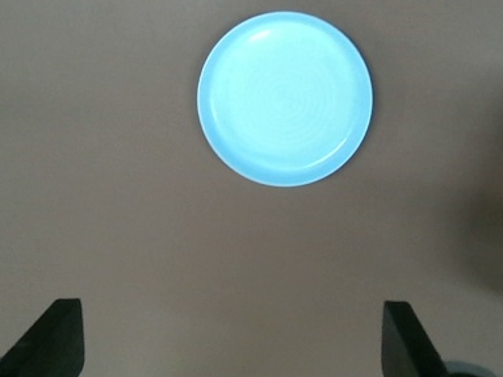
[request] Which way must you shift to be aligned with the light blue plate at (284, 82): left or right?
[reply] right
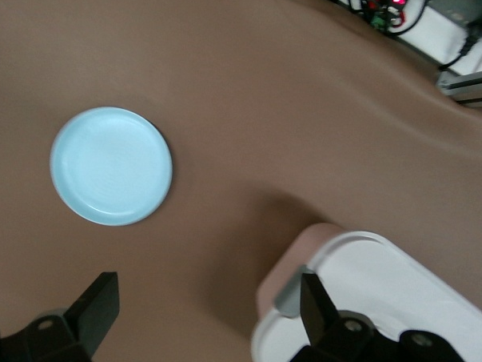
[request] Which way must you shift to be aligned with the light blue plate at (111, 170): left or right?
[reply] left
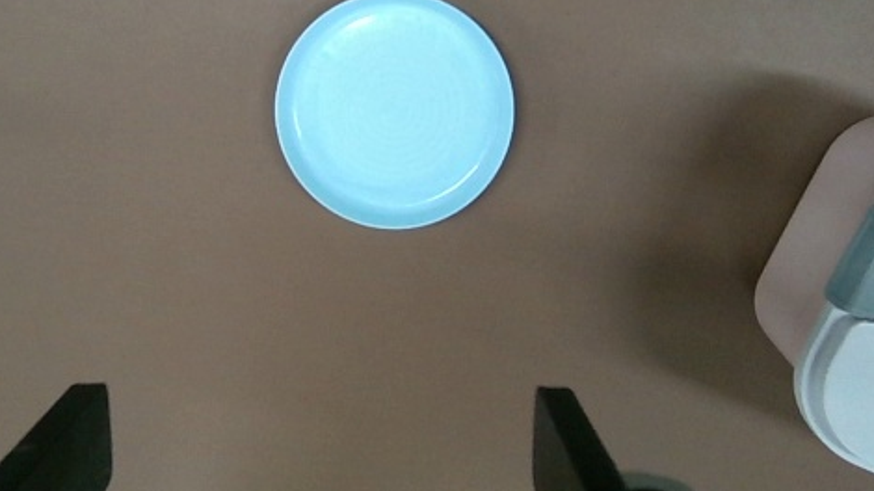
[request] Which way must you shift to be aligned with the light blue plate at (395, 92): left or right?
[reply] right
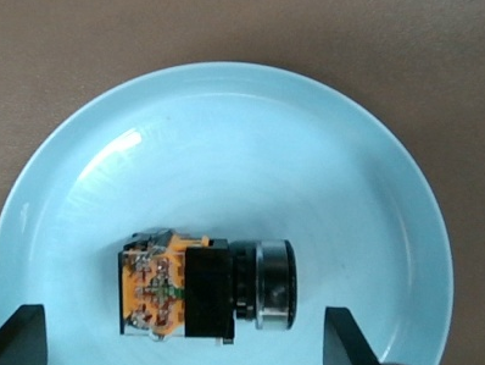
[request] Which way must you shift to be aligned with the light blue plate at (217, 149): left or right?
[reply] right
